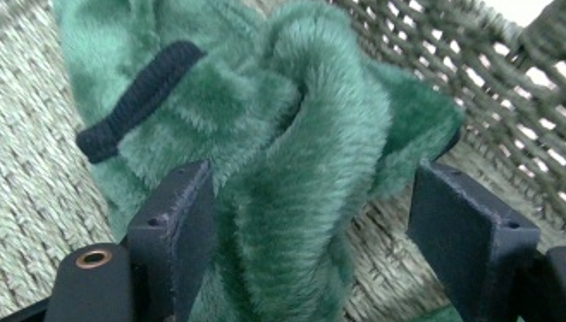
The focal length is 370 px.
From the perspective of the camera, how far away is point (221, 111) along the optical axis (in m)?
0.120

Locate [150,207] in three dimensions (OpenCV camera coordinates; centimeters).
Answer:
(-2.7, 1.0, 7.6)

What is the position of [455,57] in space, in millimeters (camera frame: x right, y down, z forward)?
(68, -41, 147)

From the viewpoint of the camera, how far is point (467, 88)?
154mm

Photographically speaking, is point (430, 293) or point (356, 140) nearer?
point (356, 140)

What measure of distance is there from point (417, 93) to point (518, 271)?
68 mm

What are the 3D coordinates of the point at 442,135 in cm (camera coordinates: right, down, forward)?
(5.2, -0.8, 12.1)

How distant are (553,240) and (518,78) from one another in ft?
0.266

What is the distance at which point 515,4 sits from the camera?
19.9cm

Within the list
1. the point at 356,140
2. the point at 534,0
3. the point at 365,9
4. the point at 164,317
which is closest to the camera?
the point at 164,317

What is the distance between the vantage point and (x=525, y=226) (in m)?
0.069

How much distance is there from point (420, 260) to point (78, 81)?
17.0 cm

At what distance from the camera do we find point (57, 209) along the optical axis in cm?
18.1

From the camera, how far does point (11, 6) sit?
8.44 inches

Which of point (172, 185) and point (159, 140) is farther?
point (159, 140)

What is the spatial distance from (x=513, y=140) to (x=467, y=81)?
0.031 metres

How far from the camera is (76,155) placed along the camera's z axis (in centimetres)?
18.8

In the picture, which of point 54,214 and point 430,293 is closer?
point 430,293

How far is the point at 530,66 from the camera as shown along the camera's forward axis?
121 millimetres

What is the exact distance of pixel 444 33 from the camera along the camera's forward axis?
0.143 metres

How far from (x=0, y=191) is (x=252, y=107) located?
0.153 metres

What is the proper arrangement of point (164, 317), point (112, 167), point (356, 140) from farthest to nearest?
1. point (112, 167)
2. point (356, 140)
3. point (164, 317)

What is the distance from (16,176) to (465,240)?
0.206 metres
